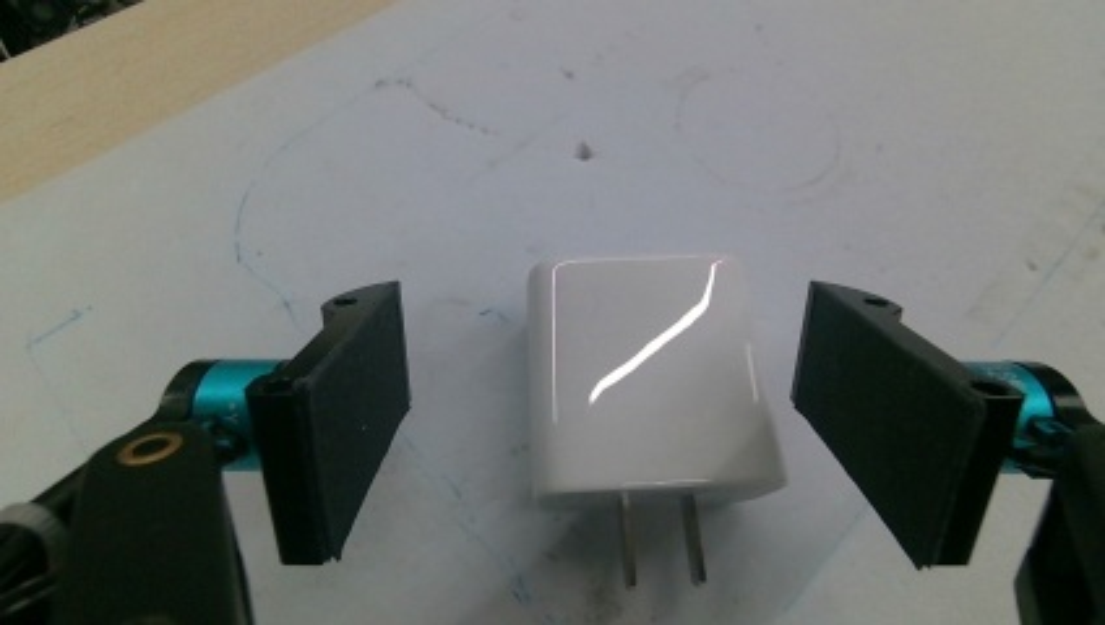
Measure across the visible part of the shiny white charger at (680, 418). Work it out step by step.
Real size ~ 4.6 cm
Endpoints: (529, 425), (769, 415)
Size in pixels = sqrt((769 - 529)**2 + (425 - 415)**2) = 240 px
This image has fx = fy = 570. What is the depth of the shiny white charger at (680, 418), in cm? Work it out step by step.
Distance = focal length * real size / size in pixels = 570 * 4.6 / 240 = 10.9 cm
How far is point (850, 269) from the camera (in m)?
0.15
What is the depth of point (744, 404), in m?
0.11
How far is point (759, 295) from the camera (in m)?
0.15
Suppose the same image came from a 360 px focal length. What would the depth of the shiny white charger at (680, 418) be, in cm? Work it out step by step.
Distance = focal length * real size / size in pixels = 360 * 4.6 / 240 = 6.9 cm
